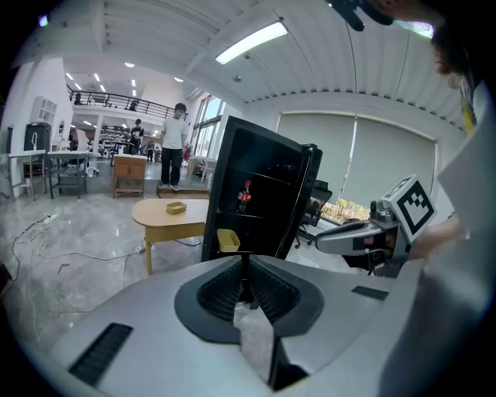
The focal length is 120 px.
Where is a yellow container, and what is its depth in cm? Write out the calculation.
Position in the image: (228, 240)
Edge pixels: (218, 240), (239, 240)
Size in the image = 239 - 218 = 21 px
Real size ≈ 11.4 cm
Distance from the camera = focal length · real size / size in the image = 120 · 11.4 / 21 = 65.1 cm
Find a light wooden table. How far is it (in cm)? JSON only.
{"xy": [155, 212], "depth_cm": 72.1}
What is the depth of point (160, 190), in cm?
207.3
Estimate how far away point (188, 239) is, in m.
1.208
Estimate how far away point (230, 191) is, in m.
0.526
